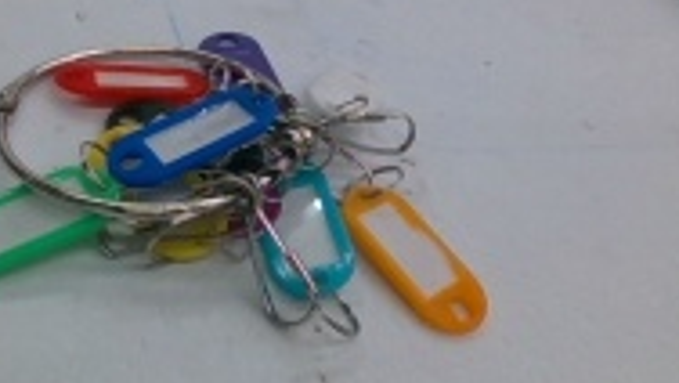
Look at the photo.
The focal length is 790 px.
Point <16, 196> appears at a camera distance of 0.186 metres.
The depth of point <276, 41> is 0.283 metres.
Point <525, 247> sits 0.240 metres from the camera.
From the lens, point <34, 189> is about 0.185 metres away.
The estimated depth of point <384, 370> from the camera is 0.193 metres.
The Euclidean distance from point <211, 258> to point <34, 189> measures 0.047 metres.
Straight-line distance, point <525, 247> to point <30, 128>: 0.147 metres.
